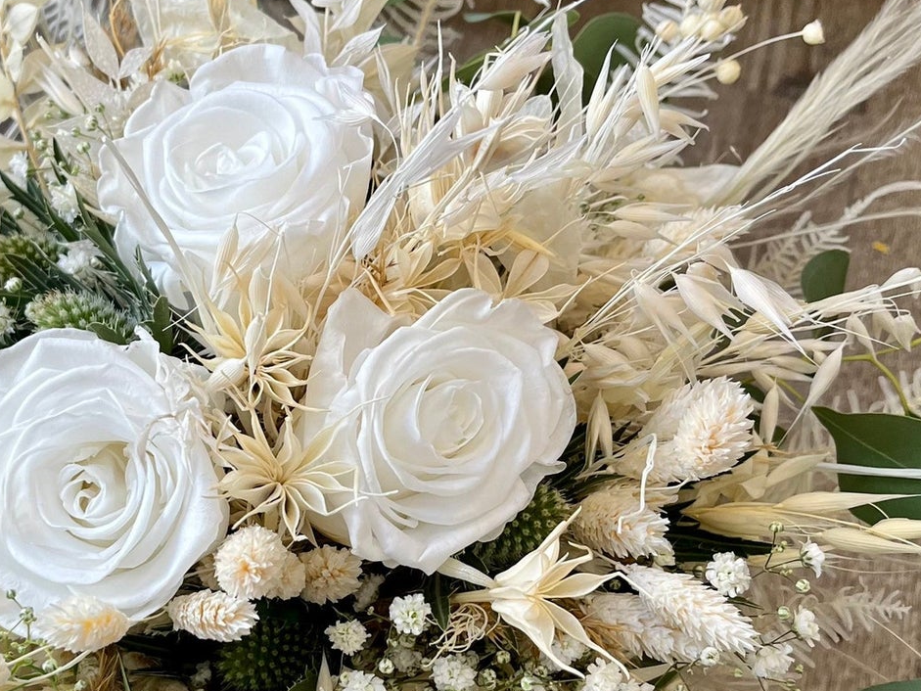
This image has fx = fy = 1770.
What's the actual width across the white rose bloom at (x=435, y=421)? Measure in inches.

Just about 2.3 in.

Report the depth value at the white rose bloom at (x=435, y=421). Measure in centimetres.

Maybe 39.7 cm.

